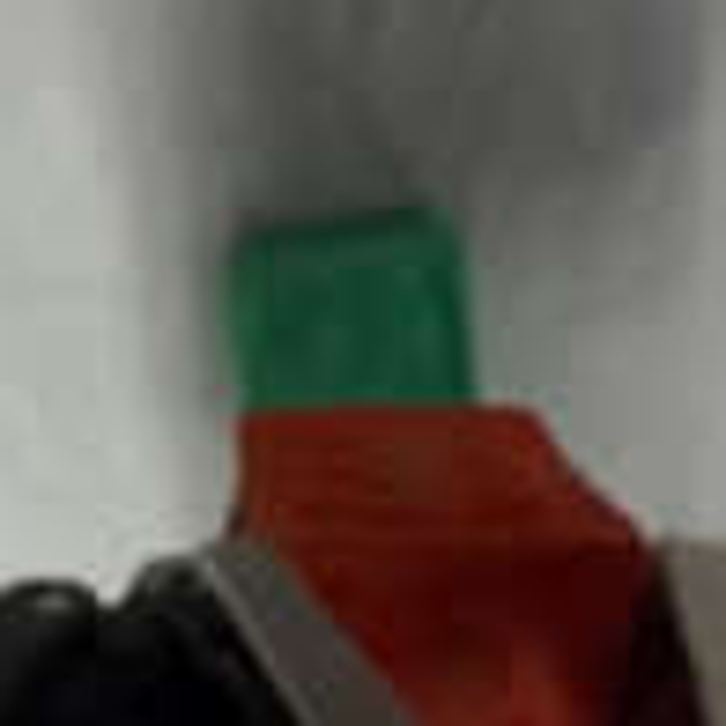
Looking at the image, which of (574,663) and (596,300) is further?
(596,300)

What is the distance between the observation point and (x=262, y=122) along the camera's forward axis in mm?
241

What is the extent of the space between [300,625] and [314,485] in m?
0.04

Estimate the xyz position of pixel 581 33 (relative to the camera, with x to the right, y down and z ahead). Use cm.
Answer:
(5.4, -8.4, 24.2)

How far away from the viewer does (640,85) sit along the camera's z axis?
247 millimetres

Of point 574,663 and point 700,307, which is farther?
point 700,307

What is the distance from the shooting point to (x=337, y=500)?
4.91 inches

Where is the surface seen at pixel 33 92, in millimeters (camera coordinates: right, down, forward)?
(-89, -73, 233)

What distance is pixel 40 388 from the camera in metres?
0.25

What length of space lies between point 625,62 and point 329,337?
0.357 ft

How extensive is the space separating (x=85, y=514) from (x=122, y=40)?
138 millimetres

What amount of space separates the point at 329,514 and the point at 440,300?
96 millimetres

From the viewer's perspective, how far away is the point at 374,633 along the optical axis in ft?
0.38

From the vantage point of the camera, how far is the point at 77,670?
0.322 feet

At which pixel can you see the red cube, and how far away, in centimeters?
(440, 566), 11.6 centimeters

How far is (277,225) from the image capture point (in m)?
0.25

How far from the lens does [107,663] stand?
101mm

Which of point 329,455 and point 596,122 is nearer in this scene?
point 329,455
